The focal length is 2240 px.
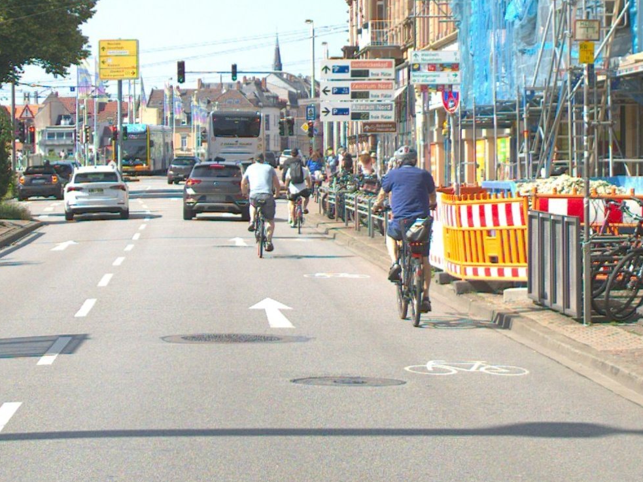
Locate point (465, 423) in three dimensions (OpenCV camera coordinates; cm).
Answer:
(86, 109, 1357)

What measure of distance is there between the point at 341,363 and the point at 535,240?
7.40 m

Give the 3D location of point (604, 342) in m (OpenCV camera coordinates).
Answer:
(2.36, 0.84, 18.81)

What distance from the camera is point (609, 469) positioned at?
1161 centimetres

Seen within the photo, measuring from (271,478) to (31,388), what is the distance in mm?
4957

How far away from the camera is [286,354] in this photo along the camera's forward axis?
18.4 metres

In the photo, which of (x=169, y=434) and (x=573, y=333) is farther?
(x=573, y=333)

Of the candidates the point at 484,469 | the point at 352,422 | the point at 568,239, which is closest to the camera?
the point at 484,469

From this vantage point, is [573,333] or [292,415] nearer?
[292,415]

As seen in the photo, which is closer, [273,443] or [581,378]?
[273,443]

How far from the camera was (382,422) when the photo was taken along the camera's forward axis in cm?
1354

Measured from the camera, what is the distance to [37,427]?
43.6 feet

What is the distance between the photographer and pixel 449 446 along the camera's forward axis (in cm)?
1254

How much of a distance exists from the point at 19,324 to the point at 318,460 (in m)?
10.9

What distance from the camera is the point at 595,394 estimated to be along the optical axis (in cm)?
1546

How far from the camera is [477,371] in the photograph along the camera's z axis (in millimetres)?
17050

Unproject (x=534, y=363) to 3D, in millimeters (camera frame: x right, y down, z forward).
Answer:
(1671, 960, 17675)

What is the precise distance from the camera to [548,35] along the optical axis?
4043 cm

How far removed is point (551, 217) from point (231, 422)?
431 inches

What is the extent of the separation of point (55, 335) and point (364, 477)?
9740mm

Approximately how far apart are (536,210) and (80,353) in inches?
286

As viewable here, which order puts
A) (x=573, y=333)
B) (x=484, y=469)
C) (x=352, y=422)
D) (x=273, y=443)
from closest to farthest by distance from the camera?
(x=484, y=469) → (x=273, y=443) → (x=352, y=422) → (x=573, y=333)

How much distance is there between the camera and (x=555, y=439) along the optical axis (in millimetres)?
12871
